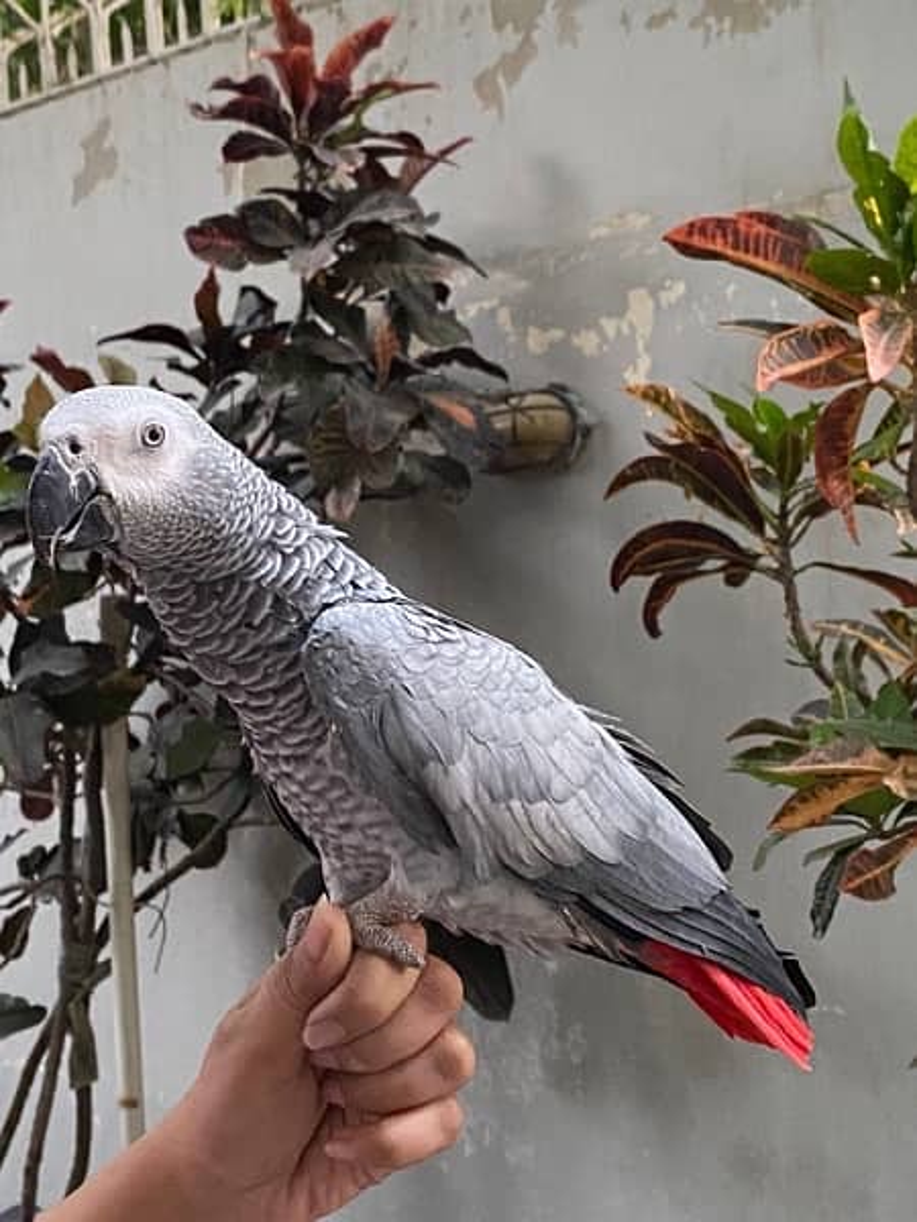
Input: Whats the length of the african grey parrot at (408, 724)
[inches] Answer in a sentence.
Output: I'd put the african grey parrot at (408, 724) at 12.6 in.
